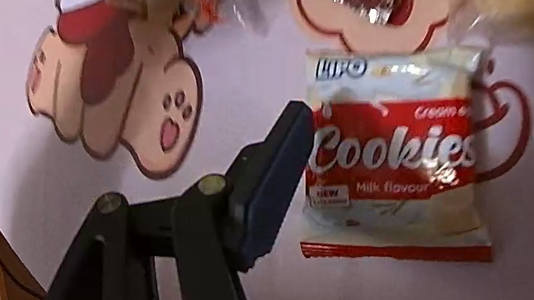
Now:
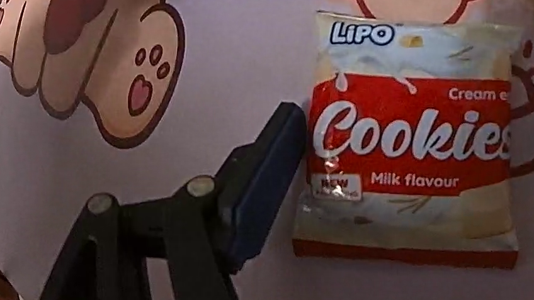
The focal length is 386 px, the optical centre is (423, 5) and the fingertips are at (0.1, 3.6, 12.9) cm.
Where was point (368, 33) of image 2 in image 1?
[346, 67]
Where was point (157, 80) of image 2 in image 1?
[183, 120]
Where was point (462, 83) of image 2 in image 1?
[426, 103]
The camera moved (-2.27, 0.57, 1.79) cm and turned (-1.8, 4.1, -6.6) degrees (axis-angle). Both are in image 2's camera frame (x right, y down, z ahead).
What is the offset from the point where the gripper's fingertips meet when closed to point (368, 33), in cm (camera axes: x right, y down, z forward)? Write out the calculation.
Same point in image 1: (346, 67)
Lens distortion: small
Corrected for the turn = (346, 67) rotated by (1.8, -4.1, 6.6) degrees = (311, 45)
Shift in x = 311 - 368 = -57 px
Pixels from centre = 311 - 423 = -112 px
Depth = (focal length * move right - pixels from centre * move ahead) / shift = (386 * (-2.27) - (-112) * 1.79) / (-57) = (-876.22 - (-200.48)) / (-57) = -675.74 / (-57) = 11.9 cm
Right of the camera = (x - centre x) * depth / focal length = (368 - 423) * 11.9 / 386 = -1.7 cm
Down from the camera = (y - centre y) * depth / focal length = (33 - 5) * 11.9 / 386 = 0.9 cm
Offset = (right, down, depth) - fingertips = (-1.7, 0.9, 11.9) - (0.1, 3.6, 12.9) = (-1.8, -2.7, -1.0) cm
Between the fingers? no
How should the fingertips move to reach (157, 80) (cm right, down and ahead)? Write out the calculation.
Same point in image 1: (183, 120)
Lens distortion: too large to triangulate
Estimated depth: about 12.1 cm
Right of the camera: about -10.3 cm
Down from the camera: about 2.9 cm
Offset = (right, down, depth) - fingertips = (-10.3, 2.9, 12.1) - (0.1, 3.6, 12.9) = (-10.4, -0.7, -0.8) cm
Between the fingers? no
